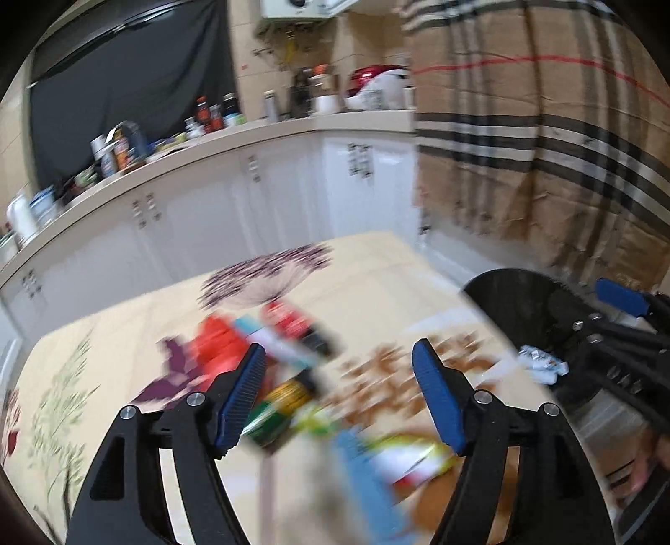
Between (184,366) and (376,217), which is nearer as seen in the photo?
(184,366)

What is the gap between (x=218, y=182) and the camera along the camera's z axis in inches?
34.76

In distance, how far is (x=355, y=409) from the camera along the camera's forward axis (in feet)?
0.534

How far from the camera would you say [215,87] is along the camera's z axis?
1.062 meters

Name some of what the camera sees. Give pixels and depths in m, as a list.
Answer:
- cloth-covered counter [126,336]: 0.237 m
- red wrapper [217,348]: 0.168 m

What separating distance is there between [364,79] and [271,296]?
41.51 inches

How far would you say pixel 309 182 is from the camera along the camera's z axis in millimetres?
1087

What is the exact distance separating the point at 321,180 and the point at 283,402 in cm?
110.0

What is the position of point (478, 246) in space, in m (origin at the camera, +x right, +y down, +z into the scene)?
(0.340, -0.085, 0.555)

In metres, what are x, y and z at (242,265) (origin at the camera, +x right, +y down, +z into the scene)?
(-0.129, -0.022, 0.327)

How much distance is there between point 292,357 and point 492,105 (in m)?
0.491

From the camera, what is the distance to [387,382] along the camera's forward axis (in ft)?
0.582

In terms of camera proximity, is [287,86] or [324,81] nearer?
[324,81]

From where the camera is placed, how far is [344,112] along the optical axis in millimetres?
1080

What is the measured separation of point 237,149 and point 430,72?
0.759 metres

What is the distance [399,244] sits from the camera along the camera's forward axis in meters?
0.327

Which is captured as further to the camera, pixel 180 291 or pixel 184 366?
pixel 180 291

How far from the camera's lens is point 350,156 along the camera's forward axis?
843 mm
